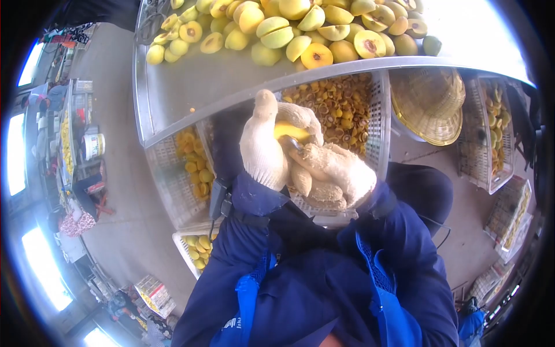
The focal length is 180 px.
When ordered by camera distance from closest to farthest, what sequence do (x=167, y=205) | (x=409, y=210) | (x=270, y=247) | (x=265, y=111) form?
(x=265, y=111), (x=409, y=210), (x=270, y=247), (x=167, y=205)

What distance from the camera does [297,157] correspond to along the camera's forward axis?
0.779 feet

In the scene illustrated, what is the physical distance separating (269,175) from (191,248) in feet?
2.345

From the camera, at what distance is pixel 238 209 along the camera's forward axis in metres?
0.265

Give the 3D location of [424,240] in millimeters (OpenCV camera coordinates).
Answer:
(260, 122, 215)

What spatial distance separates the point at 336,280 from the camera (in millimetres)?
223

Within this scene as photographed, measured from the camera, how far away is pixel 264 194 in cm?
25.0

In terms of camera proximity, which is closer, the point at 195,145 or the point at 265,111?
the point at 265,111

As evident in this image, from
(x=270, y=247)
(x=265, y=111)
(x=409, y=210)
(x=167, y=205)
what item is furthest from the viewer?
(x=167, y=205)

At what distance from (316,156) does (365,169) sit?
8.8 cm

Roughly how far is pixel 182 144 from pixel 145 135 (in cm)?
38.9

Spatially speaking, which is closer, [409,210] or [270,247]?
[409,210]

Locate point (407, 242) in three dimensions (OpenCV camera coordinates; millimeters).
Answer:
(226, 124, 228)

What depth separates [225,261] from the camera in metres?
0.288

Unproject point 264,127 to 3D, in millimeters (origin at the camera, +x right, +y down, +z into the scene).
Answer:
(-14, -50, 205)

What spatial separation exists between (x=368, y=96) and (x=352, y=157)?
0.445m

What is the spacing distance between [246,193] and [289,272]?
0.553ft

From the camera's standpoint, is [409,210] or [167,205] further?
[167,205]

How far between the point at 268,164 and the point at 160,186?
68.8cm

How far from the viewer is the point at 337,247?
340 millimetres

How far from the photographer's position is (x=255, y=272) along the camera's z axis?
11.23 inches

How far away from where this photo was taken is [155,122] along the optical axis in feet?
1.488

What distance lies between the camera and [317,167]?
0.229 meters
